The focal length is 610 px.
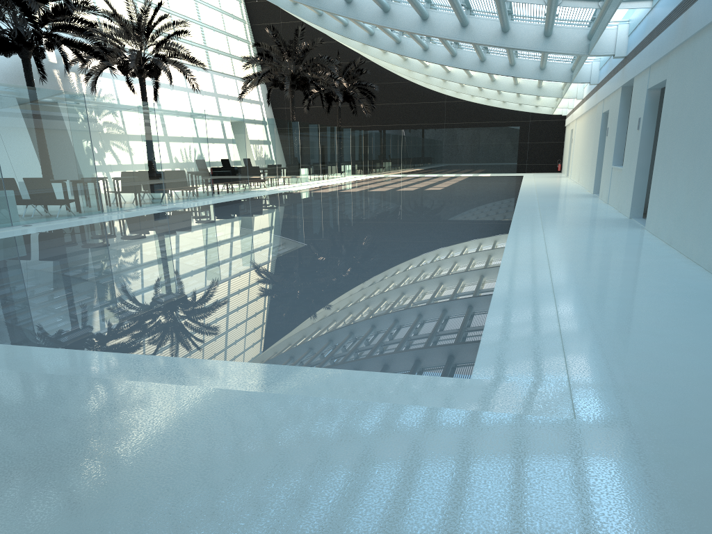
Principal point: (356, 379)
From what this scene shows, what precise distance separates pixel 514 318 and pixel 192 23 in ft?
112

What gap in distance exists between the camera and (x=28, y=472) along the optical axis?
257cm

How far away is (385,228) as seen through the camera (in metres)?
11.2

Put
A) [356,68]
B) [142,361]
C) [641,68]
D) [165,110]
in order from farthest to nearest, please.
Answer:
[356,68] > [165,110] > [641,68] > [142,361]

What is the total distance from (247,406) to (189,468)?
2.27ft

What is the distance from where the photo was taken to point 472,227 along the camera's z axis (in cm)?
1107

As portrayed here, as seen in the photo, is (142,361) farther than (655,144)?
No

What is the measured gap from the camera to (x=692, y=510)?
2.22 m

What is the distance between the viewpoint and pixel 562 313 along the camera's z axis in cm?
494

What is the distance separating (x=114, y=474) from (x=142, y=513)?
0.37m

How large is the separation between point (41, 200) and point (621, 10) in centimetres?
5466

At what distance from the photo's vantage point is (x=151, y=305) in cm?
563

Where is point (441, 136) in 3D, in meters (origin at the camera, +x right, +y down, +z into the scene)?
(5.24, -14.85, 37.01)

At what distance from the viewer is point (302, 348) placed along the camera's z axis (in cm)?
431

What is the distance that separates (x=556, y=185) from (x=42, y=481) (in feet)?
79.7

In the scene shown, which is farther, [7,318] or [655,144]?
[655,144]

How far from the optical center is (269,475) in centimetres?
251

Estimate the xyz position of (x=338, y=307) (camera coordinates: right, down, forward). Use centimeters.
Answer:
(-16, -65, 544)

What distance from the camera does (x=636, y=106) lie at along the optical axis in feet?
38.9

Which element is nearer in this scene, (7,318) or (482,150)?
(7,318)

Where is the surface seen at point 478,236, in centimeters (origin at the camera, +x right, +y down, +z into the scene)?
(199, -233, 986)

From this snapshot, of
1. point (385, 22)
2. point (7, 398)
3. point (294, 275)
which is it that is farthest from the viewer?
point (385, 22)

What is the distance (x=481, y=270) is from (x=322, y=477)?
200 inches
